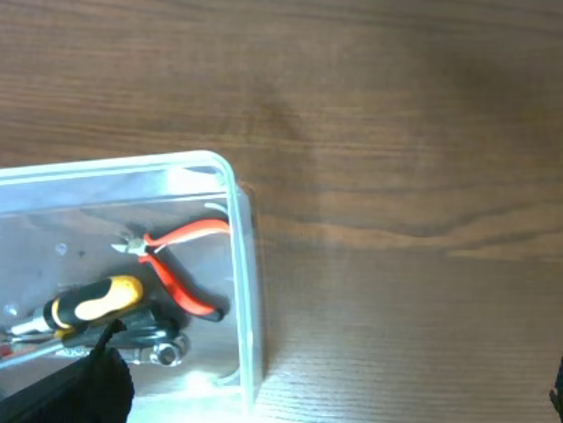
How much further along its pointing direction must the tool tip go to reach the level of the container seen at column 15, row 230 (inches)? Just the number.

10.3

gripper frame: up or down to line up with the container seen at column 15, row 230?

down

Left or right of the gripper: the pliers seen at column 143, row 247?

left

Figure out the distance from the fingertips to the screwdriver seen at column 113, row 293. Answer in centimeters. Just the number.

28.6

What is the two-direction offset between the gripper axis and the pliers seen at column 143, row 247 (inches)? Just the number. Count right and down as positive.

(-6.4, 4.0)

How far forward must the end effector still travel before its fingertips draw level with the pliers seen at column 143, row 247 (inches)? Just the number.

9.8

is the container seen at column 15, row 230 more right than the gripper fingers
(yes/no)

No.

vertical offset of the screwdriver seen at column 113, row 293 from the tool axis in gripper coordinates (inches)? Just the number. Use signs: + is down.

4.4

